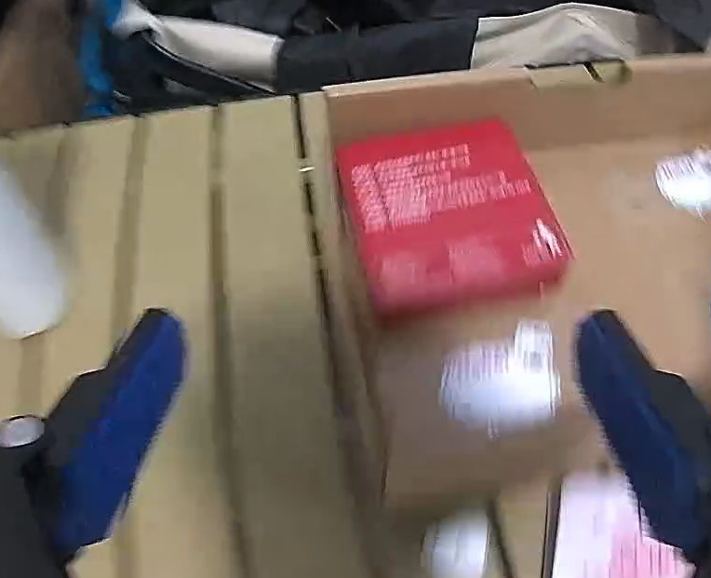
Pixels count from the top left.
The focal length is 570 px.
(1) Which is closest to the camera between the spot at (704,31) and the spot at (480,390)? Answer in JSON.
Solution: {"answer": "spot at (480,390)"}
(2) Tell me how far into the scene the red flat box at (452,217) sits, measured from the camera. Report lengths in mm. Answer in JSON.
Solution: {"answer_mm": 283}
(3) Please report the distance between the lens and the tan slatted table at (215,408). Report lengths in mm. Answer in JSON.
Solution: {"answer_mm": 281}
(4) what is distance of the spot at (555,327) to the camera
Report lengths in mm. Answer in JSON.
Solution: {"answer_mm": 291}
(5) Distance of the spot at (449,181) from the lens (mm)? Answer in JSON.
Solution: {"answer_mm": 294}
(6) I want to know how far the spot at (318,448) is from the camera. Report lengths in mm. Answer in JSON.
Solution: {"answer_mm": 270}
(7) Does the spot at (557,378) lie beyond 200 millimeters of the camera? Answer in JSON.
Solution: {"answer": true}
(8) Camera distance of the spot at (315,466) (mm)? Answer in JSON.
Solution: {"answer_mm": 265}
